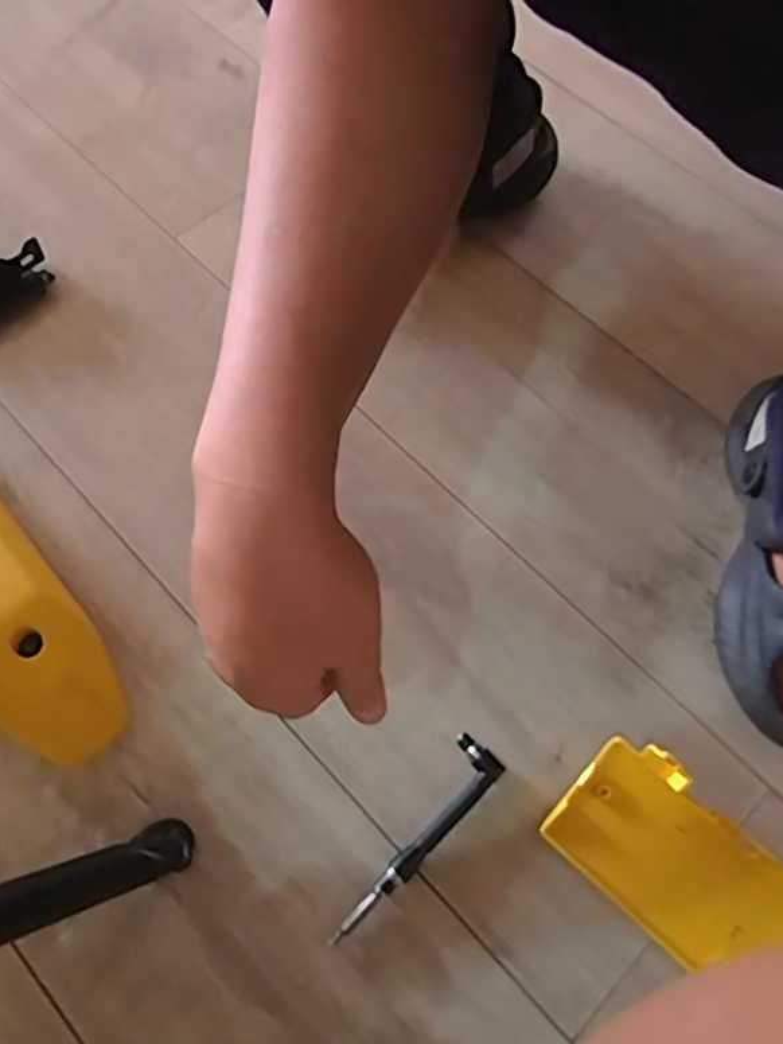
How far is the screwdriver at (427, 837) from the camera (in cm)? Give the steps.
Opposite edges: (468, 734), (334, 946)
Physical size across the view: about 15.2 cm
Size in pixels = sqrt((468 - 334)^2 + (946 - 734)^2) = 251 px
Focal length: about 750 px
Depth = focal length * physical size / size in pixels = 750 * 15.2 / 251 = 45.4 cm
